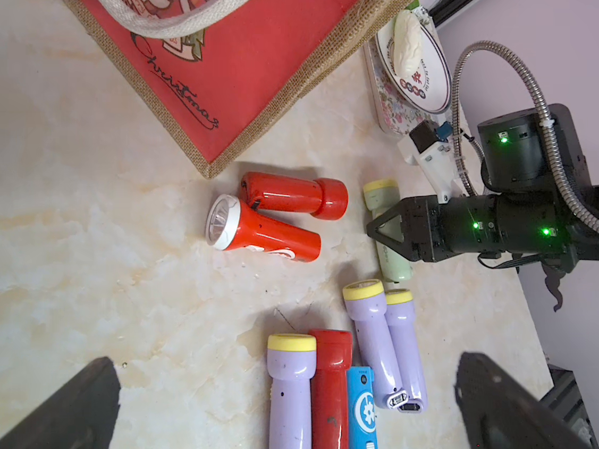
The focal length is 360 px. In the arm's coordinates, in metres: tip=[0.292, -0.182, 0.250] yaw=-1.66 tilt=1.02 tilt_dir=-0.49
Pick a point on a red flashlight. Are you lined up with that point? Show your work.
Red flashlight: at (271, 192)
Where the gripper would land if lowered straight down: (121, 363)
Error right in the picture ≈ 0.112 m
Error up in the picture ≈ 0.147 m
Picture right, in the arm's axes = (cos(yaw), sin(yaw)) = (cos(-1.66), sin(-1.66)) = (-0.089, -0.996)
Picture up, in the arm's axes = (-sin(yaw), cos(yaw)) = (0.996, -0.089)
Move = error right * picture right + error up * picture up = 0.112 * (-0.089, -0.996) + 0.147 * (0.996, -0.089) = (0.136, -0.125) m
Goal = tip + move = (0.292, -0.182) + (0.136, -0.125) = (0.428, -0.307) m
Length of the move = sqrt(0.136^2 + (-0.125)^2) = 0.185 m
Lined up (within 0.02 m)? 0.185 >= 0.02, so no
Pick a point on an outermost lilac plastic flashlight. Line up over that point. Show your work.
Outermost lilac plastic flashlight: at (289, 347)
Where the gripper would land if lowered straight down: (121, 363)
Error right in the picture ≈ 0.133 m
Error up in the picture ≈ 0.011 m
Picture right, in the arm's axes = (cos(yaw), sin(yaw)) = (cos(-1.66), sin(-1.66)) = (-0.089, -0.996)
Picture up, in the arm's axes = (-sin(yaw), cos(yaw)) = (0.996, -0.089)
Move = error right * picture right + error up * picture up = 0.133 * (-0.089, -0.996) + 0.011 * (0.996, -0.089) = (-0.001, -0.133) m
Goal = tip + move = (0.292, -0.182) + (-0.001, -0.133) = (0.291, -0.315) m
Length of the move = sqrt((-0.001)^2 + (-0.133)^2) = 0.133 m
Lined up before moving (within 0.02 m)? 0.133 >= 0.02, so no
